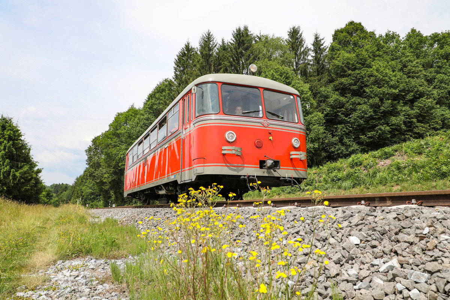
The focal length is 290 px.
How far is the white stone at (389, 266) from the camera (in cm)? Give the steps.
Opposite edges: (378, 270), (399, 263)
Actual span ≈ 18.3 cm
Span in pixels = √((399 - 378)² + (270 - 263)²) = 22 px
Depth = focal length · actual span / span in pixels = 290 · 18.3 / 22 = 241.2 cm
